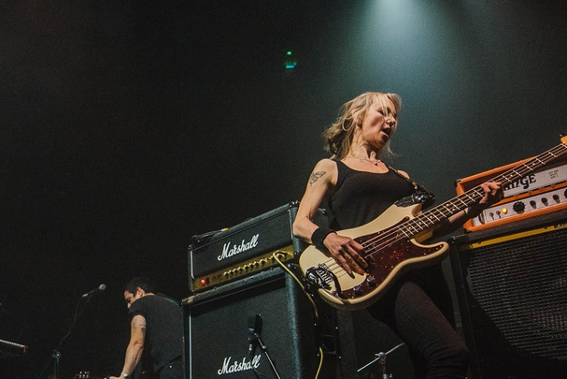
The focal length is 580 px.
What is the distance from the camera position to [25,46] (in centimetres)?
763

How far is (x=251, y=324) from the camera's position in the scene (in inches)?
139

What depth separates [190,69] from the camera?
8.68m

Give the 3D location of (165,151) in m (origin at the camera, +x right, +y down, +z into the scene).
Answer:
(-2.01, -0.64, 9.63)

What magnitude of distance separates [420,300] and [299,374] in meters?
1.16

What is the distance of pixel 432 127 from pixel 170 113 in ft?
12.5

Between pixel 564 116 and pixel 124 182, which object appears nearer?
pixel 564 116

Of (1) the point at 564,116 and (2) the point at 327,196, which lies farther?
(1) the point at 564,116

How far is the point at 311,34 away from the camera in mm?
8755

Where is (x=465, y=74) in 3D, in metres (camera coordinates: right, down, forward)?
(2.27, -1.46, 8.68)

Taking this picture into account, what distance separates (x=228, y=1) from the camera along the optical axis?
26.5 feet

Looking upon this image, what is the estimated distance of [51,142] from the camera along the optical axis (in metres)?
9.06

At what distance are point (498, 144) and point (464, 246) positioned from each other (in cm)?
551

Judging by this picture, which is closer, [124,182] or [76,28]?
[76,28]

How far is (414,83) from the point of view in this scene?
9.02 metres

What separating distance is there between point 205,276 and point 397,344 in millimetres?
2989

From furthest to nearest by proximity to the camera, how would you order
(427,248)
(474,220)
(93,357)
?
1. (93,357)
2. (474,220)
3. (427,248)

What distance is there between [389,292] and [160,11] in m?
6.38

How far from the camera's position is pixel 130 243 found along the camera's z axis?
10.9 m

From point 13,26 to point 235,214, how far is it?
4922 millimetres

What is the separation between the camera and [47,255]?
11102 millimetres

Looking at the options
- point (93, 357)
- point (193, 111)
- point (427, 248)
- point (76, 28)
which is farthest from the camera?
point (93, 357)

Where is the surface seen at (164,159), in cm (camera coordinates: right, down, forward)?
(-206, -50, 976)
